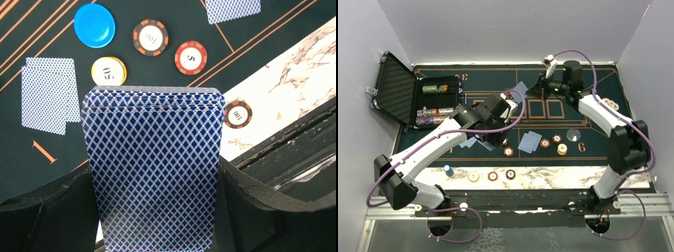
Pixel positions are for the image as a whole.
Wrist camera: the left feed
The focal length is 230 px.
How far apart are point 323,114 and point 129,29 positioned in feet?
0.96

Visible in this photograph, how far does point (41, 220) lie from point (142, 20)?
0.27 meters

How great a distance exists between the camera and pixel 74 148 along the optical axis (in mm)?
343

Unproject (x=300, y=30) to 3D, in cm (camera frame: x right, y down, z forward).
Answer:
(16.4, -11.8, 28.0)

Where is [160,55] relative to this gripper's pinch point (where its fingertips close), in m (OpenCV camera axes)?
(-0.003, -0.111, 0.143)

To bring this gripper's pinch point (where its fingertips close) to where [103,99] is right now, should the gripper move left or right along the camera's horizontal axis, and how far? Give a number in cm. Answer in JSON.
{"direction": "left", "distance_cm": 2.2}

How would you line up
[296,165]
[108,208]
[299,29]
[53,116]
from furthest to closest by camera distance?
[296,165], [53,116], [299,29], [108,208]

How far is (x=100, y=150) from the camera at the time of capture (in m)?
0.11

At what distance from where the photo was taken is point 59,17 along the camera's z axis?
27.8 cm

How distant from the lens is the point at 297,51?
0.951 feet

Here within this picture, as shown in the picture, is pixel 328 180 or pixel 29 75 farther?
pixel 328 180

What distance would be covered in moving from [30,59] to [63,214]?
289 mm

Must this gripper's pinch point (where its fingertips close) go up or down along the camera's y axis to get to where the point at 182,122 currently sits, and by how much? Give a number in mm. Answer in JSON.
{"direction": "up", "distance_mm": 22}

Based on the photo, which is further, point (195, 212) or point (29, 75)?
point (29, 75)

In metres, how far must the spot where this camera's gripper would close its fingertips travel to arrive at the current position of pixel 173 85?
0.17

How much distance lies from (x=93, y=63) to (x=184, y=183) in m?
0.22

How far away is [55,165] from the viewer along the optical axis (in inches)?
13.94

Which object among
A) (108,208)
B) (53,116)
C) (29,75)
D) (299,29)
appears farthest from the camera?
(53,116)

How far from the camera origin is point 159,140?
104mm

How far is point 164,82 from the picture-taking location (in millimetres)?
305

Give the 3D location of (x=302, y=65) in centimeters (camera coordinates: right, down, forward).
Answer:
(17.6, -8.0, 29.6)

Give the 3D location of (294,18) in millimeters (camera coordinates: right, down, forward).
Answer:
(154, -131, 275)

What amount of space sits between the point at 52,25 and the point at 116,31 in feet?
0.26

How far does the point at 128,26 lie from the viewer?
0.28 m

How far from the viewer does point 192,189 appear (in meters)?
0.11

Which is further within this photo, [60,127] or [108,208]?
[60,127]

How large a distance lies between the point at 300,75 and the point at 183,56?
159 mm
